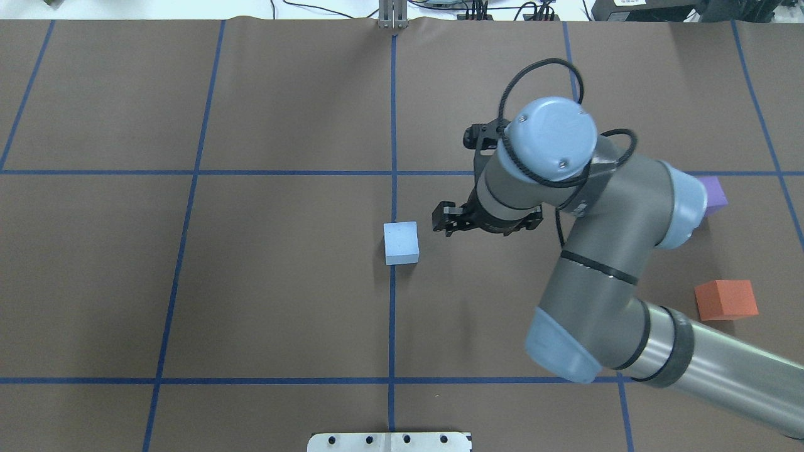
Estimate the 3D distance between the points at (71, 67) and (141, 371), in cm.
70.8
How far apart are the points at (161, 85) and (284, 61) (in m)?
0.28
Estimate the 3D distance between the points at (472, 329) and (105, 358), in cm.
64.1
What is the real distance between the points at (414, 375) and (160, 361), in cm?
44.2
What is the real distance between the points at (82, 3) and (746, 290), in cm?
168.0
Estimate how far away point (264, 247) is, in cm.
84.3
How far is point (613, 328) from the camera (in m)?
0.40
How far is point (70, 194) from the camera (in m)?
0.87
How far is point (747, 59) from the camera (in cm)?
102.1
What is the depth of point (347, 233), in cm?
85.3
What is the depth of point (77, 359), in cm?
76.1
